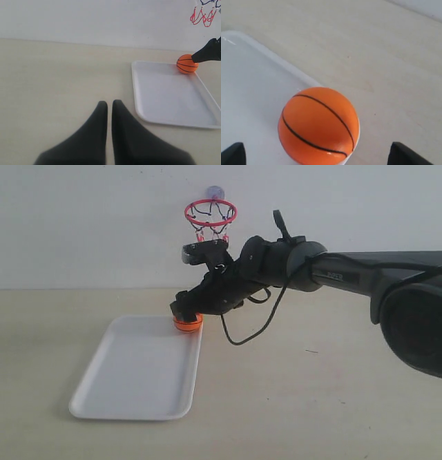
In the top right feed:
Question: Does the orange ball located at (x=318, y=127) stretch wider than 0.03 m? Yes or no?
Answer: yes

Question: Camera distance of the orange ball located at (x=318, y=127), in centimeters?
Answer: ~14.3 cm

